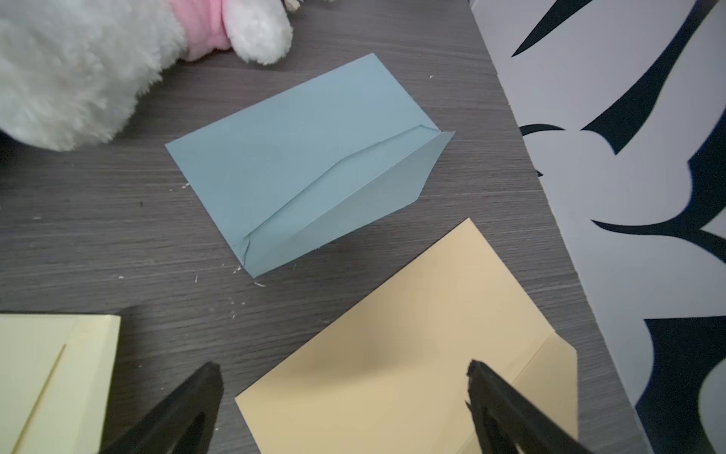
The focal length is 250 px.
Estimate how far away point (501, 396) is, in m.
0.08
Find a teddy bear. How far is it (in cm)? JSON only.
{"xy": [87, 54], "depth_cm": 12.9}
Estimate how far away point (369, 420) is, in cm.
16.1
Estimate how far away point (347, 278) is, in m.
0.19
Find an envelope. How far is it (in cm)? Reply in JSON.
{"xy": [316, 161], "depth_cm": 21.3}
